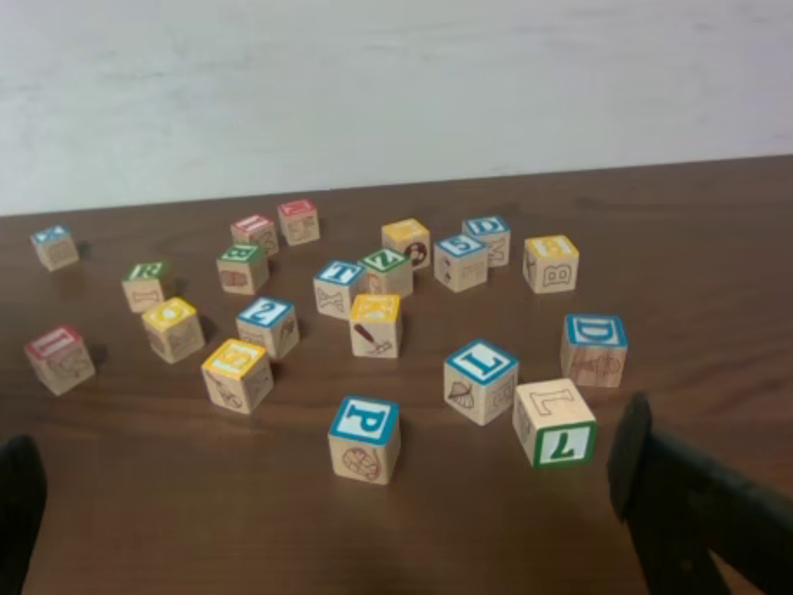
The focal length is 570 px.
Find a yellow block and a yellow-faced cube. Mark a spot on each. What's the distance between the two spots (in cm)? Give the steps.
Yellow block: at (373, 306), depth ≈ 36.9 cm
Yellow-faced cube: at (234, 369), depth ≈ 33.5 cm
Difference in the image plane ≈ 9.3 cm
Depth difference = 36.9 - 33.5 = 3.4 cm
Total distance = √(difference in the image plane² + depth difference²) = √(9.3² + 3.4²) = 9.9 cm
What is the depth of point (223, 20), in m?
0.545
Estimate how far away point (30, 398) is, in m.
0.382
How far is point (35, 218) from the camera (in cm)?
65.6
